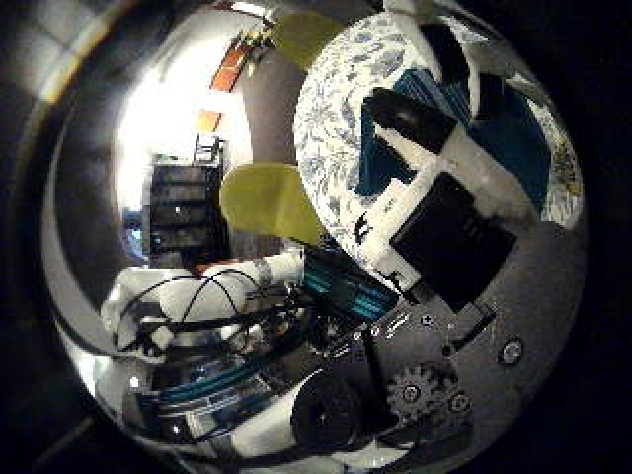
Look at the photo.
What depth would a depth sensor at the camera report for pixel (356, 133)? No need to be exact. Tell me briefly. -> Maybe 0.3 metres.
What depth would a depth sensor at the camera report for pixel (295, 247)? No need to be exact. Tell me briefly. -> Maybe 0.6 metres.
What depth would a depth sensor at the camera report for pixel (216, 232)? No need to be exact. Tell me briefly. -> Maybe 3.2 metres.
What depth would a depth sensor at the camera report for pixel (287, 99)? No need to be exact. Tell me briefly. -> Maybe 1.5 metres.
